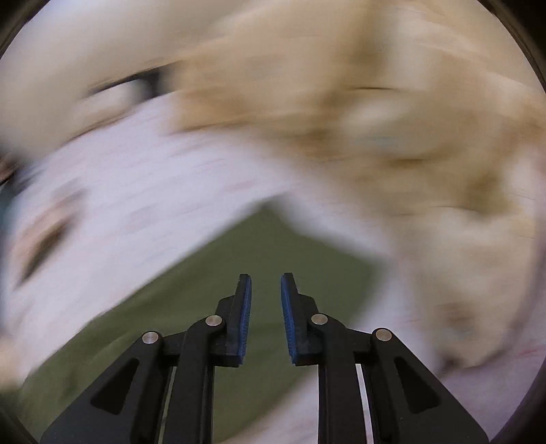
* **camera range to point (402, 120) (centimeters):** 17.8
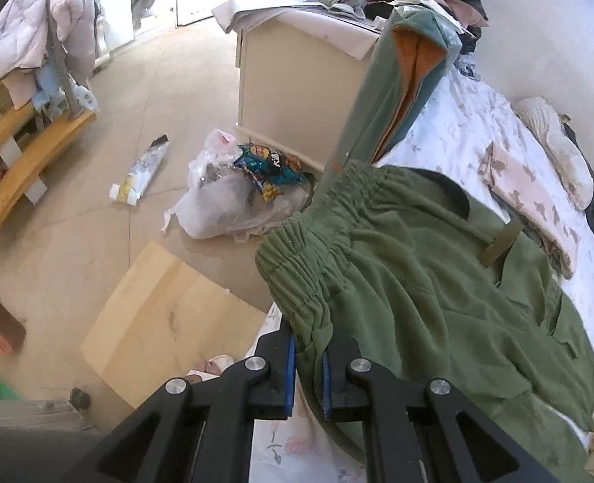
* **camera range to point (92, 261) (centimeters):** 62.5
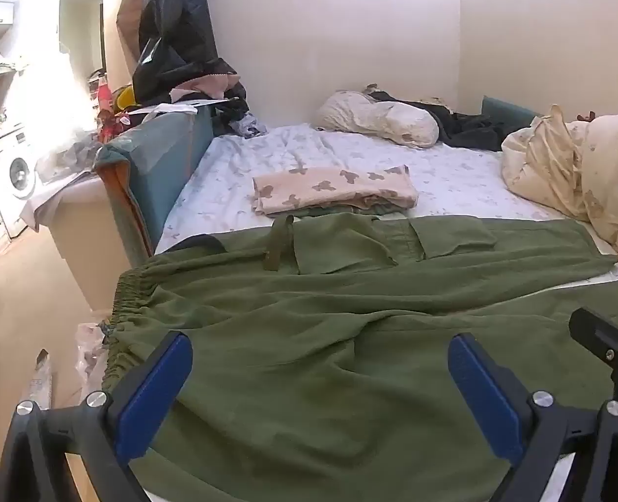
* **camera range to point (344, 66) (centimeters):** 143.0
